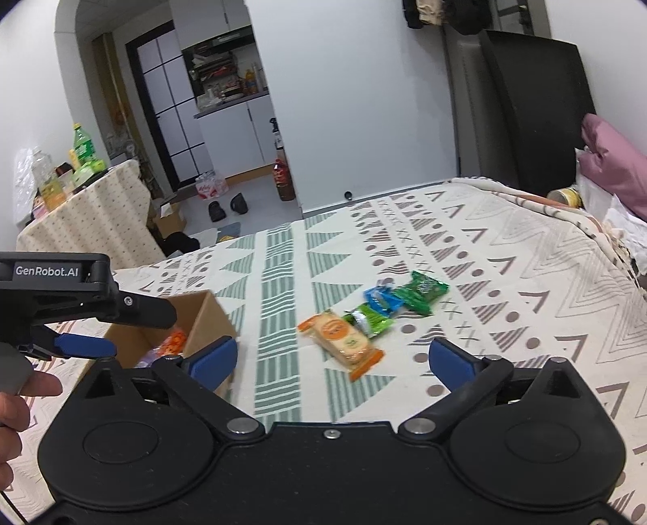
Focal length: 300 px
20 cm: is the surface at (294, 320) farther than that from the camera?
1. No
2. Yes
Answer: 2. Yes
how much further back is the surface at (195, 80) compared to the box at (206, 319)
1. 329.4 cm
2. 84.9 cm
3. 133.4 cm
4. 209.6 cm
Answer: 4. 209.6 cm
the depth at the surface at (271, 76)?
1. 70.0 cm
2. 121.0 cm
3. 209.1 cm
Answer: 2. 121.0 cm
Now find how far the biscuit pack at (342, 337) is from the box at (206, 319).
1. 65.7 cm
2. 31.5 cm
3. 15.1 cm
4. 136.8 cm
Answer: 3. 15.1 cm
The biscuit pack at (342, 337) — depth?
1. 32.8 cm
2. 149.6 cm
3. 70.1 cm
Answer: 1. 32.8 cm
